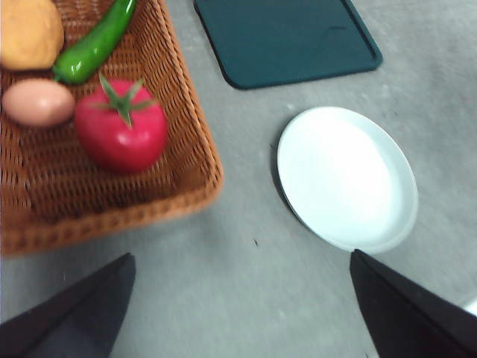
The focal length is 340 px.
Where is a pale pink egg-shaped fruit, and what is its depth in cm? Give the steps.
Location: (37, 101)
Edge pixels: (38, 78), (38, 127)
Size in the image = 127 - 78 = 49 px
Real size: about 4.3 cm
Distance from the camera = focal length * real size / size in the image = 340 * 4.3 / 49 = 29.8 cm
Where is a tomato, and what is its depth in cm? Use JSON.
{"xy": [120, 134], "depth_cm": 27.8}
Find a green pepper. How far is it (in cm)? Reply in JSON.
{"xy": [97, 43], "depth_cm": 35.0}
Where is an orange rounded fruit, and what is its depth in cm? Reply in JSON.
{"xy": [28, 31], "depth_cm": 30.6}
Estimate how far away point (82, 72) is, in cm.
34.0
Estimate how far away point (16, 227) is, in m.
0.272
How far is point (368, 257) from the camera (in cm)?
11.4
